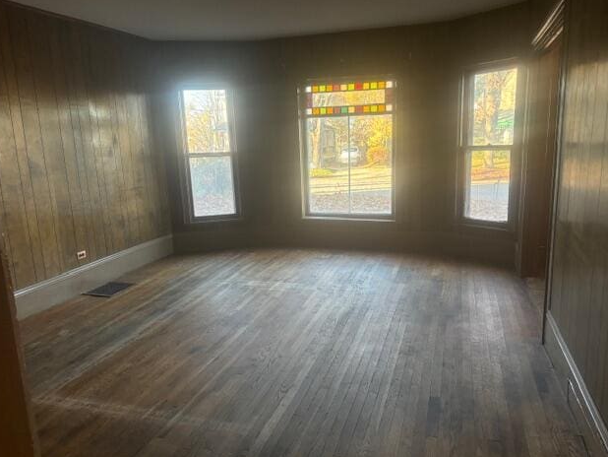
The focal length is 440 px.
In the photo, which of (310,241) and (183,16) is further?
(310,241)

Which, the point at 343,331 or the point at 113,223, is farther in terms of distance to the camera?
the point at 113,223

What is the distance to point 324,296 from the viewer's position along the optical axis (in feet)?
13.4

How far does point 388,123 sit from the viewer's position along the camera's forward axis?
5.44 metres

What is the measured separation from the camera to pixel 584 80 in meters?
2.23

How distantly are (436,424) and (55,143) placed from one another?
3937 mm

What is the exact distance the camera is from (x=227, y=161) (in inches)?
229

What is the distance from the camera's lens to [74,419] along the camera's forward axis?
2391mm

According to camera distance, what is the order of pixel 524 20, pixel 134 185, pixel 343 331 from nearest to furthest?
pixel 343 331
pixel 524 20
pixel 134 185

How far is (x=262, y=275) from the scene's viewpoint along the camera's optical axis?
480cm

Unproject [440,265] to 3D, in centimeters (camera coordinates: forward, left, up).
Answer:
(491, -150, -41)

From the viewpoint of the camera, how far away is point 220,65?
5.53m

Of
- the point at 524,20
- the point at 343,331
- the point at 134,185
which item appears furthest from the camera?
the point at 134,185

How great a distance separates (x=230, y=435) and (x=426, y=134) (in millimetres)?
4128

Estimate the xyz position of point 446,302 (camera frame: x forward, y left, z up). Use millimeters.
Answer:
(3830, -1225, -641)

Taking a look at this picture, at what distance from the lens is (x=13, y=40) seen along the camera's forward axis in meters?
3.71

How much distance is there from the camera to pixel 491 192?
490 centimetres

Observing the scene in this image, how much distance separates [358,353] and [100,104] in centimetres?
367

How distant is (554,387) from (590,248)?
917mm

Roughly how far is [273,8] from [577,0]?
2620mm

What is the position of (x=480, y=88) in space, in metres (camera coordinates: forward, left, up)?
(4.84, -1.91, 1.52)

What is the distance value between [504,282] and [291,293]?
205cm
